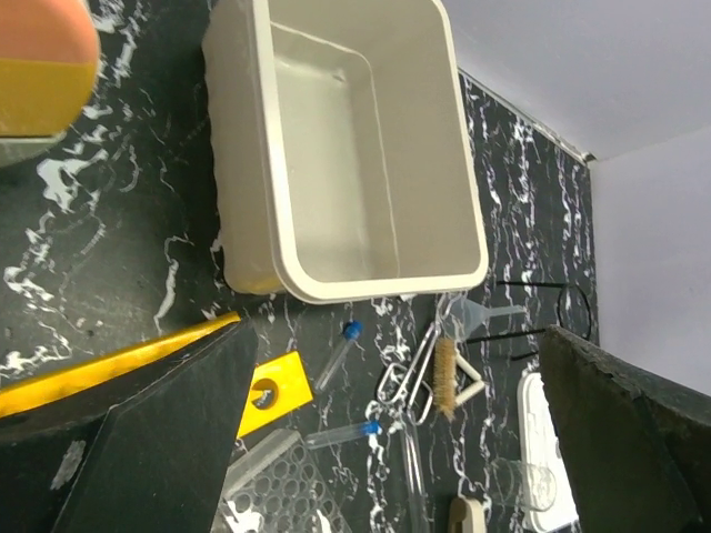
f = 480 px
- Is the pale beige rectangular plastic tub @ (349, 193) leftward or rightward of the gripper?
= left
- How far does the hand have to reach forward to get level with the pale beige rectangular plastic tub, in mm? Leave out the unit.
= 324
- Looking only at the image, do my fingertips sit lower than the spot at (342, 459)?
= no
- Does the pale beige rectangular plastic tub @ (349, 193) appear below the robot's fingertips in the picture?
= no
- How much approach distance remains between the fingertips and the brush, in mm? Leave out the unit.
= 196
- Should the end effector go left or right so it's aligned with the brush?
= right
